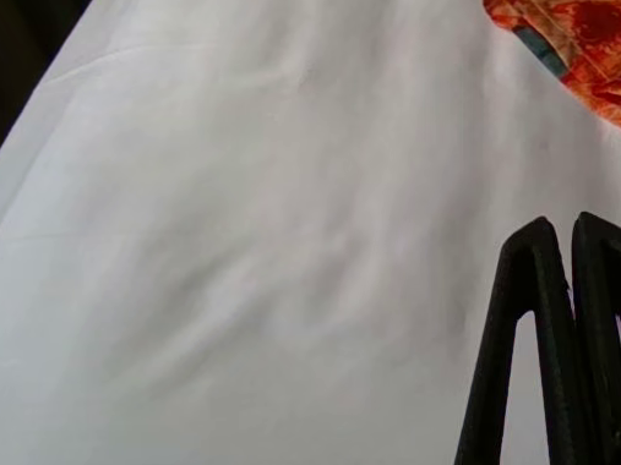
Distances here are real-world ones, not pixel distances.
> What's the spatial distance between the point at (x=344, y=45) and the point at (x=241, y=288)? Tell me briefly.
Just about 19.7cm.
> In terms of distance from the camera, by what margin does the point at (x=113, y=49) exceed the point at (x=112, y=410)? Tell me briefly.
17.2cm behind.
> Need depth of the point at (x=44, y=439) from the camera. Tell me briefly.
30.2cm.
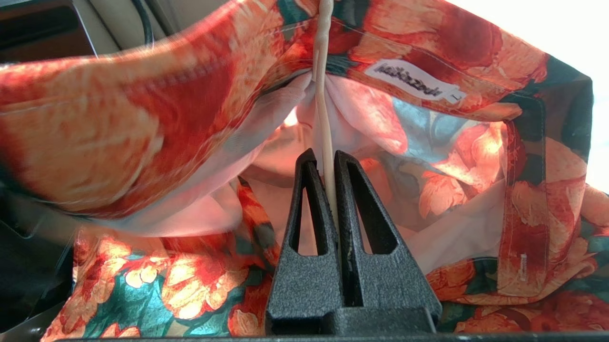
> What's the spatial distance between the point at (x=197, y=253) and the point at (x=266, y=278)? Tell me briefly.
Just about 9.7cm.
> In terms of distance from the camera, by what margin does the point at (x=53, y=232) exceed the point at (x=197, y=253)? Tell me briefly.
7.4cm behind.
> Need depth of the point at (x=40, y=274) from the camera. Tell me briefly.
37.5cm.
